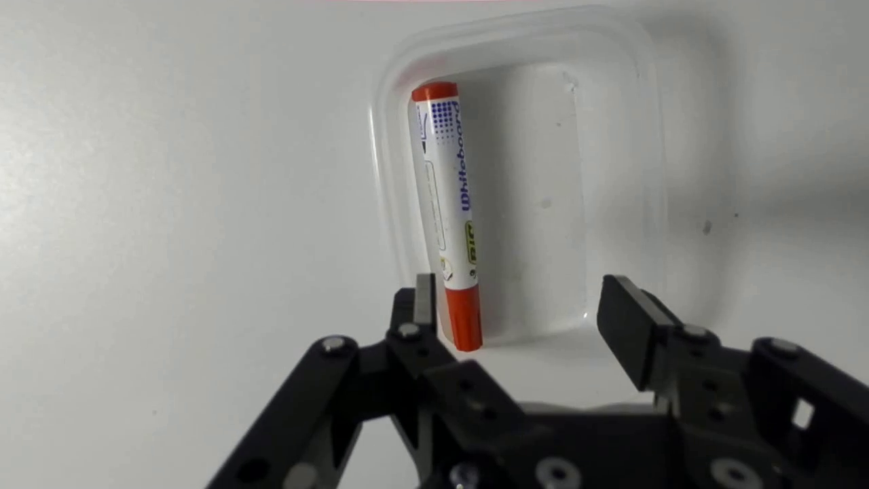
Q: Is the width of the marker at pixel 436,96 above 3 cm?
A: no
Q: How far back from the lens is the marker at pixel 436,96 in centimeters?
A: The marker at pixel 436,96 has a depth from the camera of 22.0 cm.
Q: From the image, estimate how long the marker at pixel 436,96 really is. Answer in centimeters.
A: The true length of the marker at pixel 436,96, not its pixel size, is 13.3 cm.
